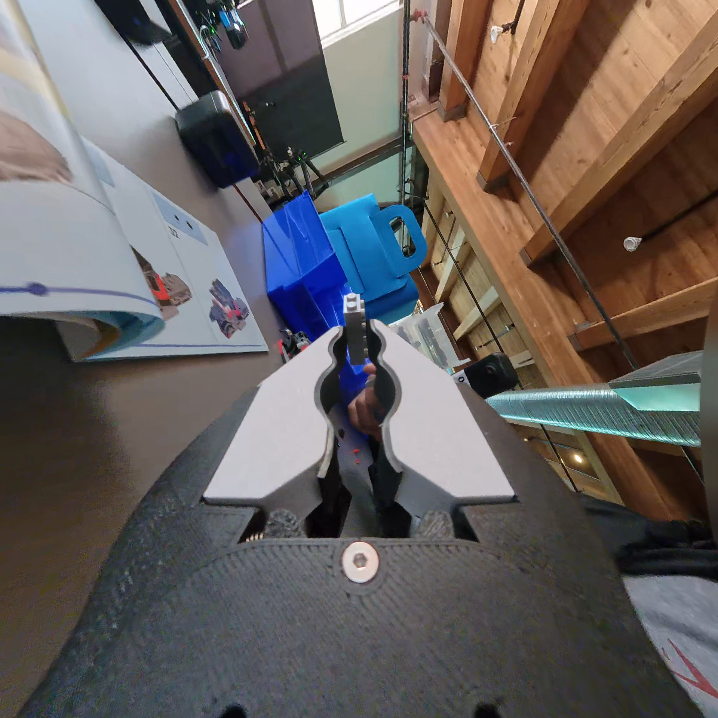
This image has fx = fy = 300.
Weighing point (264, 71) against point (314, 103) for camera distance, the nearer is point (264, 71).
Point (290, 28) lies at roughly 10.0 ft from the camera.
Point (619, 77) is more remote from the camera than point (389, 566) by 7.3 ft.
